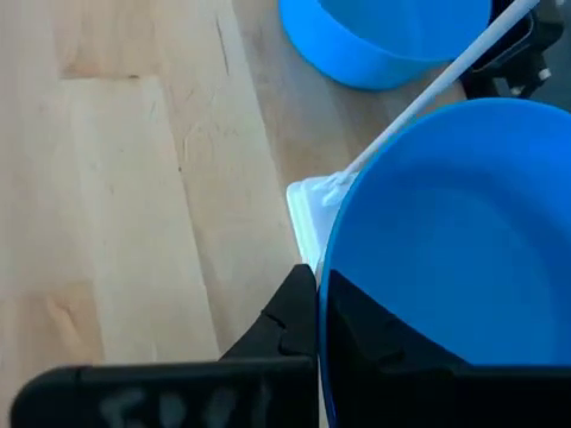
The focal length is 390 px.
Not the pixel distance, the real one: how far is the spot at [274, 264] from the blue bowl at [497, 239]?
About 9.4 cm.
What distance separates the blue bowl at [497, 239] from the camera?
About 14.3 cm.
In the actual world, the spot at [477, 126] is how far from the spot at [258, 139]?
About 10.8 cm.
Tell me the depth offset from the spot at [560, 165] to the spot at [540, 75].
About 9.8 cm.
ok so the spot at [477, 126] and the spot at [274, 264], which one is further away from the camera in this shot
The spot at [274, 264].
